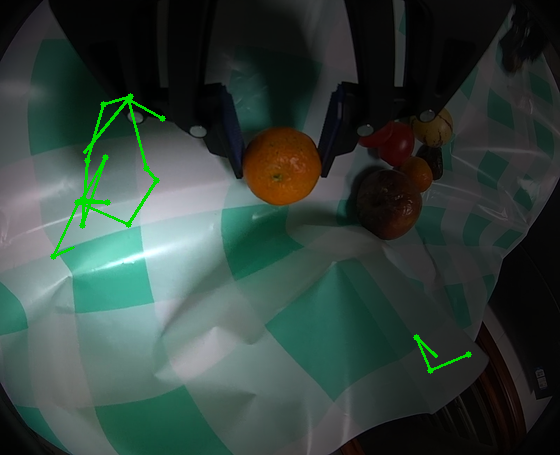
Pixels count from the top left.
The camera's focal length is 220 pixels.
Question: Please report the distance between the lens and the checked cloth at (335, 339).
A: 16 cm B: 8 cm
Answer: B

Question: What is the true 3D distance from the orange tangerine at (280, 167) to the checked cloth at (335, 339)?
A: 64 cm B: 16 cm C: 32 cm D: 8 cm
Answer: D

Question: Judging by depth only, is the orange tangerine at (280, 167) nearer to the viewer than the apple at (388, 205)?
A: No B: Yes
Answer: B

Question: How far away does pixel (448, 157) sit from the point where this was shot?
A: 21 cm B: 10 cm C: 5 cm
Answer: A

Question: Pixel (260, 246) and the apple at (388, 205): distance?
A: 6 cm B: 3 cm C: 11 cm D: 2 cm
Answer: C

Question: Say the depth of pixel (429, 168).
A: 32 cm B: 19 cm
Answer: B

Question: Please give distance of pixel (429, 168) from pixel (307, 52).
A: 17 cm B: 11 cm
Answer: A

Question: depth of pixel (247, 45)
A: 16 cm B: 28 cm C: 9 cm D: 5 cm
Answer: C

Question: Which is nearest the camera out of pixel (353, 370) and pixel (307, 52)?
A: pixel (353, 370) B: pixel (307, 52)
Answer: A

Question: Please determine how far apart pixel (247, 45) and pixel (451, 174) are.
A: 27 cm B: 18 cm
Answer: A

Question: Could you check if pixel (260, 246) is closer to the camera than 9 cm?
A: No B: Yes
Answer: A

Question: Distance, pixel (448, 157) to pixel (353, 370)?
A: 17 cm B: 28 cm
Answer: B

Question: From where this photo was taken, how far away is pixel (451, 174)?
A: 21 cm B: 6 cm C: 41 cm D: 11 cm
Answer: A

